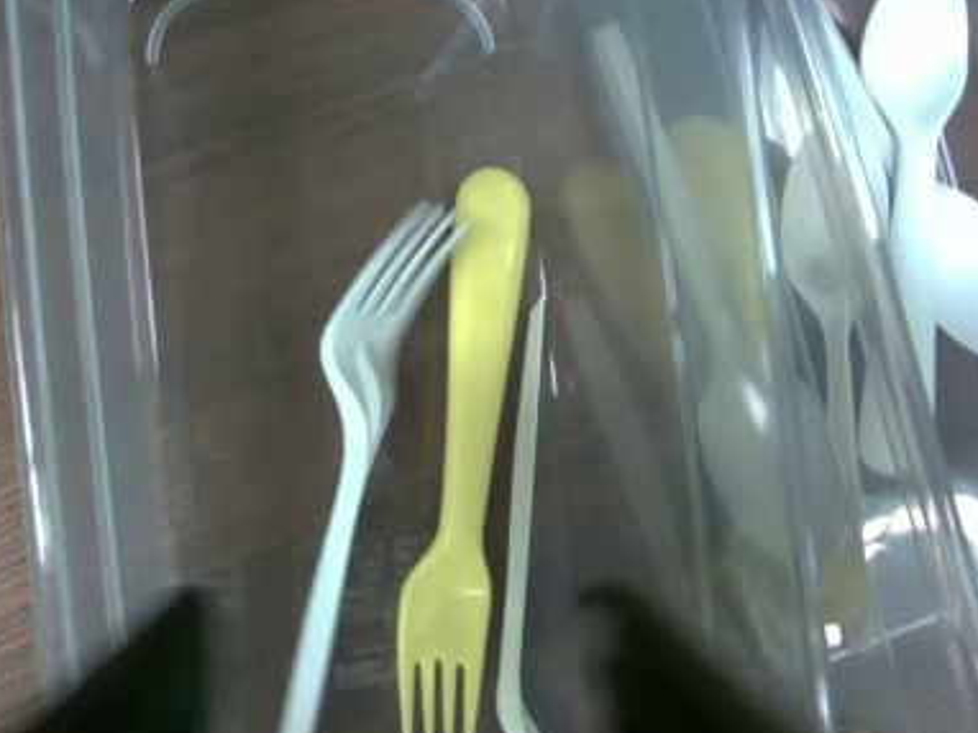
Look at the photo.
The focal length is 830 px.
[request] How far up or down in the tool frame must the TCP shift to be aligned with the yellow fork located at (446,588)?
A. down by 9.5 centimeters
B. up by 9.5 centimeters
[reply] A. down by 9.5 centimeters
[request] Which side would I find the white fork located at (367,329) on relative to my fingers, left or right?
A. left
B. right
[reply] A. left
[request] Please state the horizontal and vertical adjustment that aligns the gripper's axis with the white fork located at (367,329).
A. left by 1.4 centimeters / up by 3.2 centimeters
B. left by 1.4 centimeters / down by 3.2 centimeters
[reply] B. left by 1.4 centimeters / down by 3.2 centimeters
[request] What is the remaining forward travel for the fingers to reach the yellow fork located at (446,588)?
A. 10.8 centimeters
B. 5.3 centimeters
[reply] A. 10.8 centimeters
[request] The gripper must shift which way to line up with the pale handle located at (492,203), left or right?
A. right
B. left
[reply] A. right
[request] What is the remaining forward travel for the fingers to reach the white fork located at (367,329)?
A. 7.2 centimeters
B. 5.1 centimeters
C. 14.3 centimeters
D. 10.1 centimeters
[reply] C. 14.3 centimeters
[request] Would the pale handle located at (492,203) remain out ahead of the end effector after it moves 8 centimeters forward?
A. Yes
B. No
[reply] A. Yes
